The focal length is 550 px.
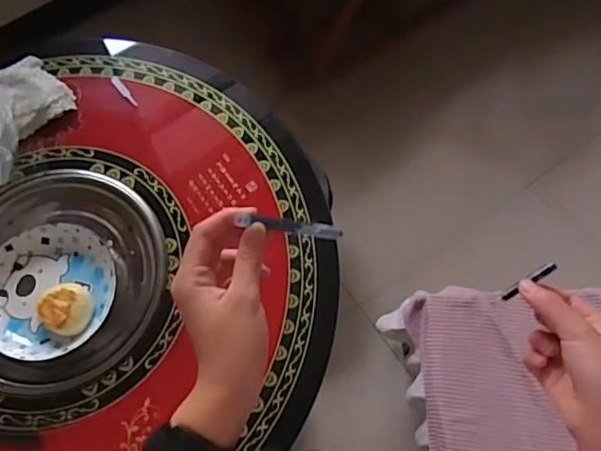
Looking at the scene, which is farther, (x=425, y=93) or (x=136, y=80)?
(x=425, y=93)

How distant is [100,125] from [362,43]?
0.895m

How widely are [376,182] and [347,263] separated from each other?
20.7 cm

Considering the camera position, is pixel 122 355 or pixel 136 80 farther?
pixel 136 80

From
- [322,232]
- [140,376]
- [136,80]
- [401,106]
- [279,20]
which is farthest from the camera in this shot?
[401,106]

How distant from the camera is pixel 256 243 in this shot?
369 millimetres

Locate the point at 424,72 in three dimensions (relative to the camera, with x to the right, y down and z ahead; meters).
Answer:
(0.361, -0.445, 1.600)

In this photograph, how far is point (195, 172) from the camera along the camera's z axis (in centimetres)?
78.0

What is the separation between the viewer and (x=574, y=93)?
1693 mm

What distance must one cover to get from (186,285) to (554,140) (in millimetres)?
1642

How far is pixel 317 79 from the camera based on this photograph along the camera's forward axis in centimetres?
149.2

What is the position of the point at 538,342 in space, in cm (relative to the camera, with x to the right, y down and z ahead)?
(17.9, 8.8, 41.6)

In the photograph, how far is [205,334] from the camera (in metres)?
0.348

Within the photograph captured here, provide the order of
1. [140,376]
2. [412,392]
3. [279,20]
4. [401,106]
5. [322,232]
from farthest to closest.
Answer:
[401,106], [279,20], [412,392], [140,376], [322,232]

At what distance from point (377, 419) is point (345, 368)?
133 mm

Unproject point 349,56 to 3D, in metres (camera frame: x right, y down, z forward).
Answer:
(0.133, -0.460, 1.491)

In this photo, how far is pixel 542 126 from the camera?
5.626 ft

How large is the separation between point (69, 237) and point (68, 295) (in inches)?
3.46

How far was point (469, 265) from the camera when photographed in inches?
51.06

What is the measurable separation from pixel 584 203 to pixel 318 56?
0.961 meters

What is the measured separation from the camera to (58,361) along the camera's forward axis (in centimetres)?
70.2

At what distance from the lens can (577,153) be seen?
1.720 metres

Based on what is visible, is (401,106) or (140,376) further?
(401,106)
